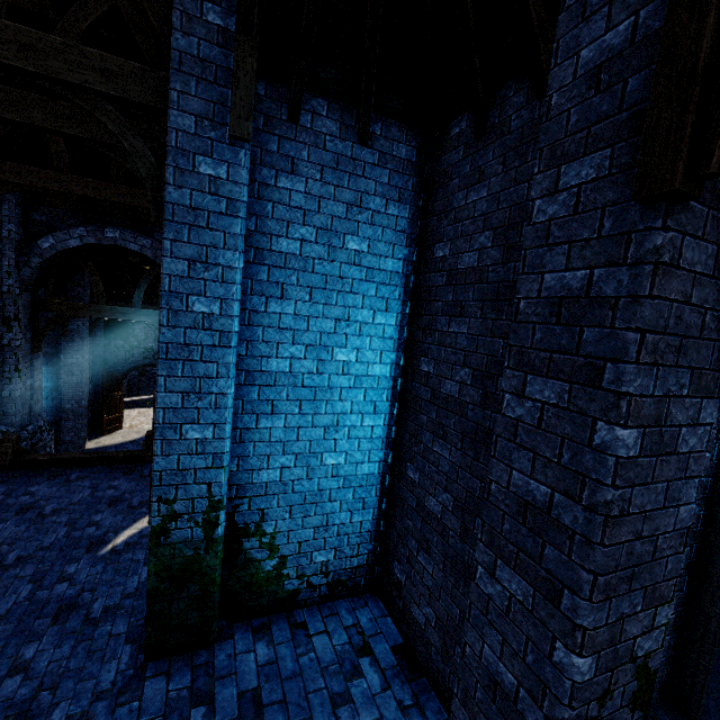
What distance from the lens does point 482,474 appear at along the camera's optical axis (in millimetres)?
3889

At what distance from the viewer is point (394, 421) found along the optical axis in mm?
5578

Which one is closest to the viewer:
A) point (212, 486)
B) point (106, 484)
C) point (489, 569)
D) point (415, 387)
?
point (489, 569)

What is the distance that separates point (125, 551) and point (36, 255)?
9043 millimetres

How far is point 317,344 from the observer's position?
16.3 feet

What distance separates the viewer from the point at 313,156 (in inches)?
181

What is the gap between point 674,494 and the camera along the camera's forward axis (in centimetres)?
247

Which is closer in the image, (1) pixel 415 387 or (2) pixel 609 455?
(2) pixel 609 455

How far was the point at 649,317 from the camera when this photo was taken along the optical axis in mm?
2098

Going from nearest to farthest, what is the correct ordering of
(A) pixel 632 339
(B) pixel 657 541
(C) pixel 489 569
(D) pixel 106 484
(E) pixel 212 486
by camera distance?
(A) pixel 632 339 → (B) pixel 657 541 → (C) pixel 489 569 → (E) pixel 212 486 → (D) pixel 106 484

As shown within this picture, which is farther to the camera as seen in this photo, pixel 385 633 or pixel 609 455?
pixel 385 633

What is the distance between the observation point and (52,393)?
16109 millimetres

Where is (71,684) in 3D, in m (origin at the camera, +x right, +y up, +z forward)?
(-3.28, -3.68, 4.09)

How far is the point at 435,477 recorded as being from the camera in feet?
15.2

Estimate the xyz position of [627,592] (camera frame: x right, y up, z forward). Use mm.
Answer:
(1797, -1563, 2422)

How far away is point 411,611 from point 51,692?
4.25m

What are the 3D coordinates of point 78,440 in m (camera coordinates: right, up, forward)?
(-12.92, -3.69, 16.50)

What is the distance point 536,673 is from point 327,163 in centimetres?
550

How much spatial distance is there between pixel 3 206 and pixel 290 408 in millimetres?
10975

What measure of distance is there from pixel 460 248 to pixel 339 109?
2.39m

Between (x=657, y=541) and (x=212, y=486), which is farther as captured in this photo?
(x=212, y=486)

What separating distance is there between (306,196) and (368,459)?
3.84 meters

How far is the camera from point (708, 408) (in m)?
2.48
